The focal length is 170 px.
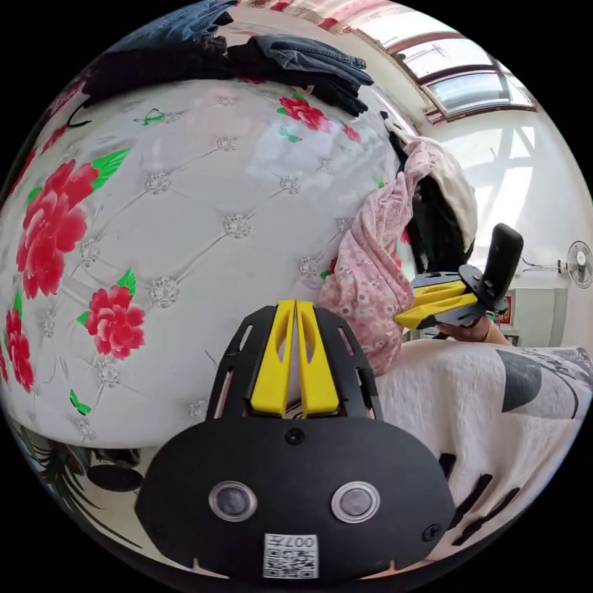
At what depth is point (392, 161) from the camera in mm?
371

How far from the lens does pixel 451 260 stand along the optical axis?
475 millimetres

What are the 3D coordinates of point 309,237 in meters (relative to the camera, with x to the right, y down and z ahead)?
(0.012, -0.070, 0.182)

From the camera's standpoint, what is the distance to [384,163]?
1.103 feet

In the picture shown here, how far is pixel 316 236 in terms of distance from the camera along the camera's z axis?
0.621 feet

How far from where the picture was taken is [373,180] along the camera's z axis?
28.3 centimetres

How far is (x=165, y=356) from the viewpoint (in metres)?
0.100

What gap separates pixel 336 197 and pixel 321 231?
0.070m

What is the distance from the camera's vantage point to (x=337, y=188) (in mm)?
219

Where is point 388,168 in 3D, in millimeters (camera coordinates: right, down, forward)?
(235, -345, 339)

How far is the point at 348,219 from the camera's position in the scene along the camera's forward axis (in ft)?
0.733

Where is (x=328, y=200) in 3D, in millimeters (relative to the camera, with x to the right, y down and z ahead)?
(41, -133, 206)

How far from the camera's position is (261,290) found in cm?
15.0
